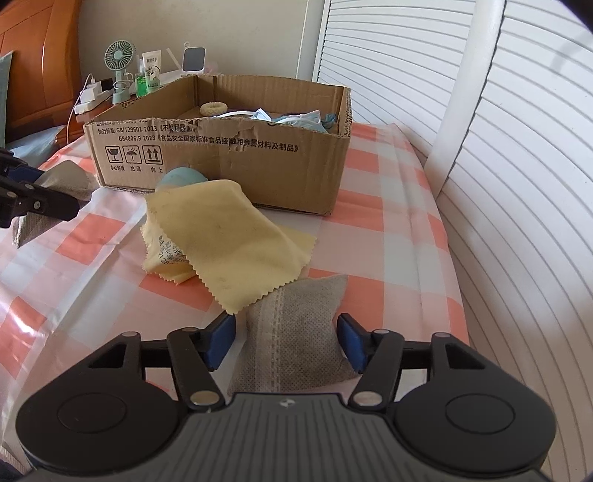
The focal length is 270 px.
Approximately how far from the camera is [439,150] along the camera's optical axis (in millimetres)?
329

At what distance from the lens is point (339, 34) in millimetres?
640

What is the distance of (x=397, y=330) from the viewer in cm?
16.6

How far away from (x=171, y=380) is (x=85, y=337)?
69mm

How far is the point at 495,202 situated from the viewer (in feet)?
0.817

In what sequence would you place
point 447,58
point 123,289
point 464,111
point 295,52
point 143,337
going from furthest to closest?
point 295,52
point 447,58
point 464,111
point 123,289
point 143,337

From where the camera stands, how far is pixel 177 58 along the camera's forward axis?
2.485 ft

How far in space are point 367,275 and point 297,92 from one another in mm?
321

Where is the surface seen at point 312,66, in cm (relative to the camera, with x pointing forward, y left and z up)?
(87.0, -9.7, 71.0)

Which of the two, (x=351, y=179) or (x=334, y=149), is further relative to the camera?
(x=351, y=179)

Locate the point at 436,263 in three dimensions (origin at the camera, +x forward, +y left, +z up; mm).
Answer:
(212, -128, -9)

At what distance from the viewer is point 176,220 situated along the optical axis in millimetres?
160

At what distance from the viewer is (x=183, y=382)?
62 millimetres

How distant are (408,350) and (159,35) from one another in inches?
44.08

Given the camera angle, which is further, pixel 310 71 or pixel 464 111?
pixel 310 71

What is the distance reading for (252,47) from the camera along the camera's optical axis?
80.0cm

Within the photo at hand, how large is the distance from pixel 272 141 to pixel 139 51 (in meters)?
0.977

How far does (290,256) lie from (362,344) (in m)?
0.087

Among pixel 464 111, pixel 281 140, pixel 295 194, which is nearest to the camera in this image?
pixel 281 140

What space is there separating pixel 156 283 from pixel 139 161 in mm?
124

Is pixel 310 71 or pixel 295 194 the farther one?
pixel 310 71

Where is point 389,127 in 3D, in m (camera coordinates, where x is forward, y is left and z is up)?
(0.455, -0.192, 0.236)

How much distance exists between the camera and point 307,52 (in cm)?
82.7
